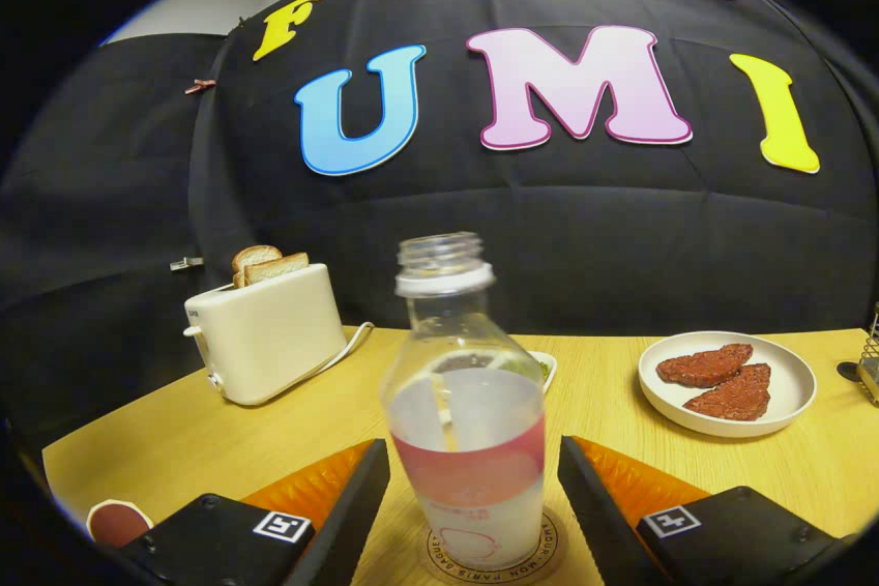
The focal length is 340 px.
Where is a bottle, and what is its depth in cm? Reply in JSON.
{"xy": [469, 418], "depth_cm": 9.8}
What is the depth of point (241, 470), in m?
0.222
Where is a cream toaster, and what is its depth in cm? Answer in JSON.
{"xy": [267, 330], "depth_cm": 37.0}
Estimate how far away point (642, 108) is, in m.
0.389
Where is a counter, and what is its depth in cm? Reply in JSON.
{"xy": [221, 439], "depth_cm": 27.0}
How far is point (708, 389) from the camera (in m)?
0.278
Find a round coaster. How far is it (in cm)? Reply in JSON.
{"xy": [550, 551], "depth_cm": 13.5}
